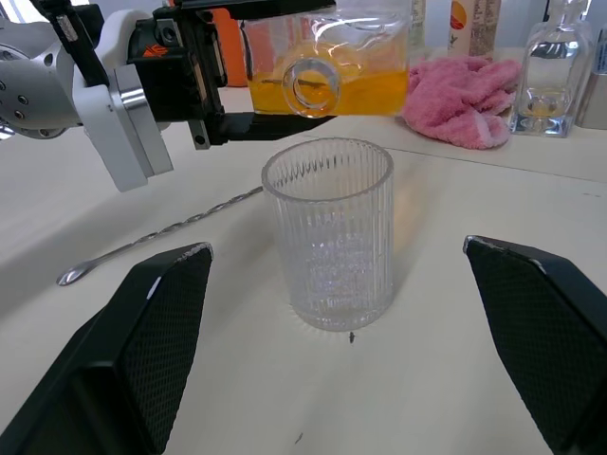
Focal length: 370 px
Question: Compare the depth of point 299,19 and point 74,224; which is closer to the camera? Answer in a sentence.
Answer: Point 299,19 is closest.

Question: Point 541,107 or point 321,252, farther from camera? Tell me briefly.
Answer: Farther: point 541,107

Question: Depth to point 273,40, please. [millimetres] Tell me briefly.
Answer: Estimated at 188mm.

